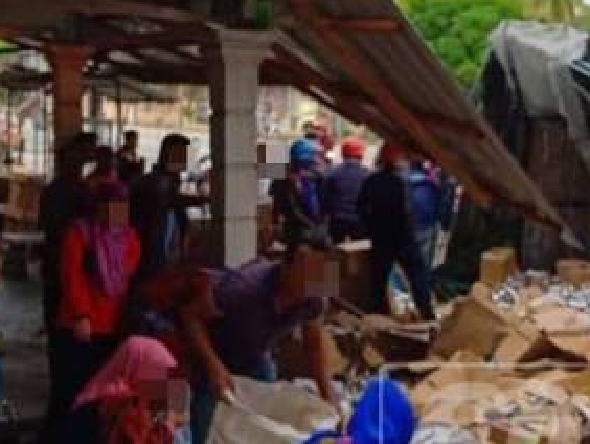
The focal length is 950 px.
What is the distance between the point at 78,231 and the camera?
15.6 ft

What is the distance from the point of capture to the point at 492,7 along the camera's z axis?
69.3 ft

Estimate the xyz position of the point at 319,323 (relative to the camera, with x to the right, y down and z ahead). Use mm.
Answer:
(112, 476, 4483)

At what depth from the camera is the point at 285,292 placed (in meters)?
4.19

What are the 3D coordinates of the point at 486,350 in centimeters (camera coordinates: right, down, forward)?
(136, 91, 680)

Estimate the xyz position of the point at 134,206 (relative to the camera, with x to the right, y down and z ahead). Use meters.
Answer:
(-1.06, -0.10, 6.20)

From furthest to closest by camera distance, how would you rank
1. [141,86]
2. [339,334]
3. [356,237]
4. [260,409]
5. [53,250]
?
[141,86] > [356,237] > [339,334] > [53,250] > [260,409]

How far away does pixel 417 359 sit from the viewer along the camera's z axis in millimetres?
7211

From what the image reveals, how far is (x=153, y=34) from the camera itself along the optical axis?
7741 mm

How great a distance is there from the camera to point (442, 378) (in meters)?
6.55

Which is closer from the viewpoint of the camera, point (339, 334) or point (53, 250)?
point (53, 250)

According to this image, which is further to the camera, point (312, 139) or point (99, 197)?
point (312, 139)

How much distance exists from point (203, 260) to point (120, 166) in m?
2.21

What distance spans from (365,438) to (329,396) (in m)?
1.37

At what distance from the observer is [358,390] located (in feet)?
21.3

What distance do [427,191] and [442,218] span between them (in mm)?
2571

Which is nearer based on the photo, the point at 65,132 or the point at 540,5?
the point at 65,132

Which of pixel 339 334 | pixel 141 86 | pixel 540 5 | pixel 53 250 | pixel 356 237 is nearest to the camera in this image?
pixel 53 250

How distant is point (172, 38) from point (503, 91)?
210 inches

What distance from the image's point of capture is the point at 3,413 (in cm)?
598

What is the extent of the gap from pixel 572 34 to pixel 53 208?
7.78 m

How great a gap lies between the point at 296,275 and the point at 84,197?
5.82 ft

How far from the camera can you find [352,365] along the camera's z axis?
6.95 meters
